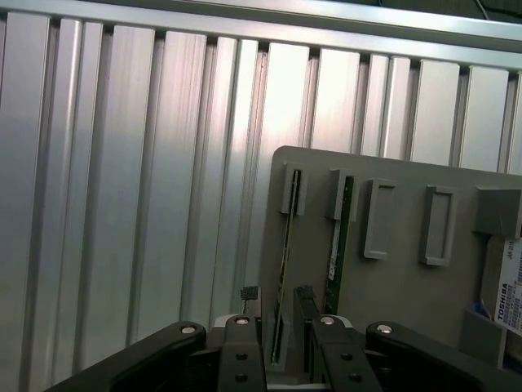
depth of the drive label at (506,298)
=> 8.4 inches
Give an estimate of the distance between the spot at (296,146) and the drive label at (506,298).
=> 7.0 inches
The gray tray at (407,295): more than 20 inches from the lens or not? Return a boolean.
=> False
What's the z-distance of the spot at (35,254) from the camera?
=> 9.6 inches
please estimate depth for the spot at (125,158)
=> 9.6 inches
Camera-to-desk at (122,203) range?
=> 9.6 inches
